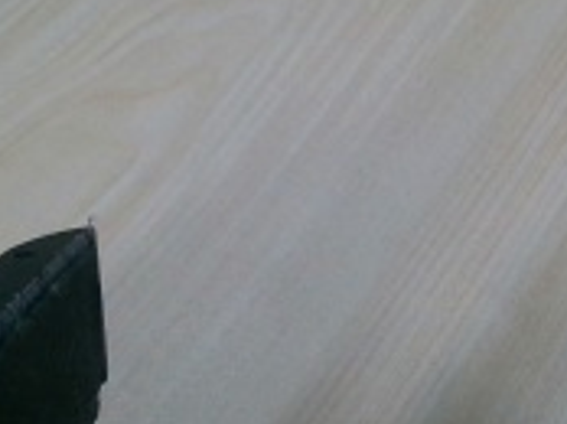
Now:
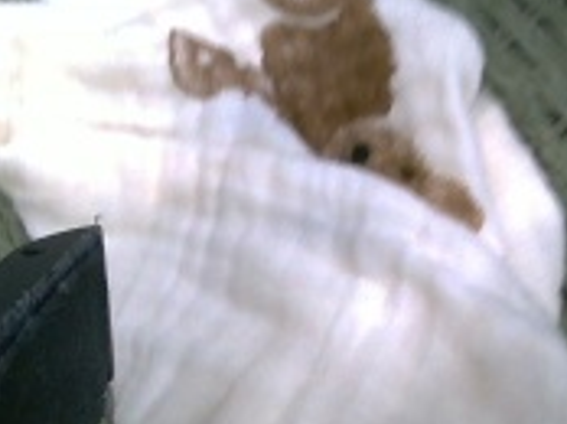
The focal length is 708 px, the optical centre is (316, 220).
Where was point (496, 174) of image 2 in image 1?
out of view
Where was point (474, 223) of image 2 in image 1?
out of view
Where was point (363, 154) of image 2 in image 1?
out of view
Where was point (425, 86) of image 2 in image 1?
out of view
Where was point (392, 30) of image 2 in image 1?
out of view
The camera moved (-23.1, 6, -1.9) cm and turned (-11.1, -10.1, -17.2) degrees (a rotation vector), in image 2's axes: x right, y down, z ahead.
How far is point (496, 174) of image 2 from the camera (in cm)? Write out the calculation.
Match in image 1: out of view, so can't triangulate
Estimated depth ≈ 14.2 cm
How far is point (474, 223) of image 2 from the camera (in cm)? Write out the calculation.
Match in image 1: out of view, so can't triangulate
Estimated depth ≈ 13.3 cm
